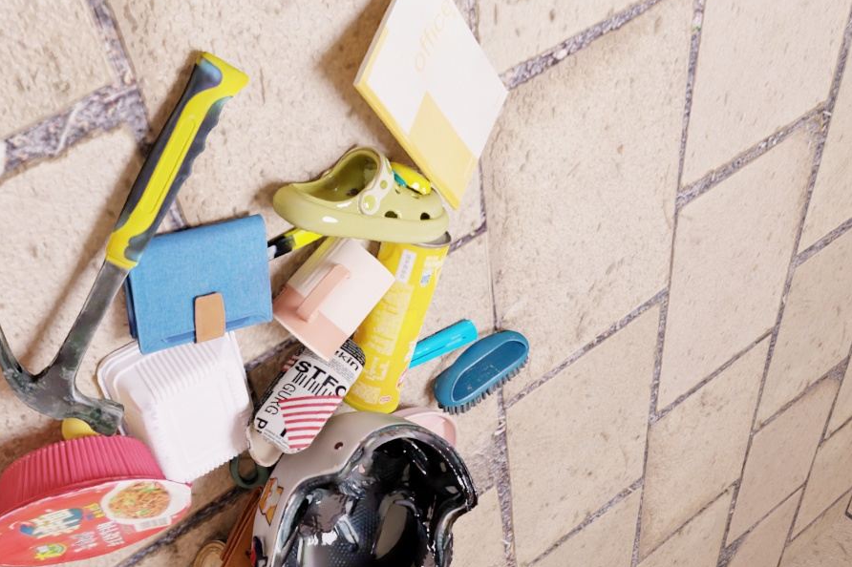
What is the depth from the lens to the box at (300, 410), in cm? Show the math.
Opposite edges: (350, 339), (259, 465)
Actual span parallel to the image plane ≈ 16.0 cm
Apparent span = √((350 - 259)² + (465 - 339)²) = 155 px
Focal length ≈ 880 px
Depth = focal length × actual span / apparent span = 880 × 16.0 / 155 = 90.8 cm
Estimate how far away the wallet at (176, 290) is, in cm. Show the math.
Opposite edges: (126, 299), (269, 269)
Actual span parallel to the image plane ≈ 13.0 cm
Apparent span = √((269 - 126)² + (299 - 269)²) = 146 px
Depth = focal length × actual span / apparent span = 880 × 13.0 / 146 = 78.4 cm
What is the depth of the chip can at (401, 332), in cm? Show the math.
Opposite edges: (414, 244), (361, 410)
Actual span parallel to the image plane ≈ 18.7 cm
Apparent span = √((414 - 361)² + (410 - 244)²) = 174 px
Depth = focal length × actual span / apparent span = 880 × 18.7 / 174 = 94.6 cm
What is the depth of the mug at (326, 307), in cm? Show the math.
Opposite edges: (367, 249), (292, 335)
Actual span parallel to the image plane ≈ 11.0 cm
Apparent span = √((367 - 292)² + (335 - 249)²) = 114 px
Depth = focal length × actual span / apparent span = 880 × 11.0 / 114 = 84.9 cm
